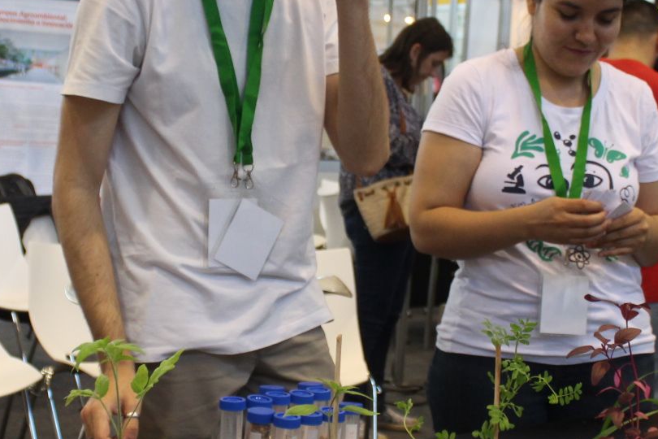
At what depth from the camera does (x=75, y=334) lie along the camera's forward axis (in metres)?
3.83

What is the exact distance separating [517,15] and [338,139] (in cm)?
940

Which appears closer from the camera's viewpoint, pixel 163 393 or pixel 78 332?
pixel 163 393

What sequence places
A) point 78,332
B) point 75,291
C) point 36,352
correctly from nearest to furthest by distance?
point 75,291
point 78,332
point 36,352

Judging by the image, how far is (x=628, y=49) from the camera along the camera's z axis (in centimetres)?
328

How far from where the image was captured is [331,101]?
5.61ft

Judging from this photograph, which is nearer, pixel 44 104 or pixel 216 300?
pixel 216 300

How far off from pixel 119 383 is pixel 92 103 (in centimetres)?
41

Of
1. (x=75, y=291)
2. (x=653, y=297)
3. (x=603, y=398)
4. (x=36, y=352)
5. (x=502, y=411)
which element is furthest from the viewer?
(x=36, y=352)

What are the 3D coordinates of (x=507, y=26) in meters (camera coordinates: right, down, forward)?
(1.48, -1.60, 10.07)

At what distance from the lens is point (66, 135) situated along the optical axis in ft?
5.01

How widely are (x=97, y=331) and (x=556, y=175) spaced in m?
0.87

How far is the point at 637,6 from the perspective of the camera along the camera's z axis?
128 inches

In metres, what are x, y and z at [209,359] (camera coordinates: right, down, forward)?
(-0.16, 0.18, 1.56)

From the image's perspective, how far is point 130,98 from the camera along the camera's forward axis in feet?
5.15

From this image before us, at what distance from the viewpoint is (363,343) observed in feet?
13.8

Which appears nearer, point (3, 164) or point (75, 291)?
point (75, 291)

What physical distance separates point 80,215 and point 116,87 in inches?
6.7

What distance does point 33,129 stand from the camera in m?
7.15

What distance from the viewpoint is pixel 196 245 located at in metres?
1.56

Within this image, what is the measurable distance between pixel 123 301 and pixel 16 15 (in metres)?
5.91

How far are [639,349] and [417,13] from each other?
136 inches

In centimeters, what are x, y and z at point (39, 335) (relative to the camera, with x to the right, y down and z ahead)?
(-92, 37, 379)
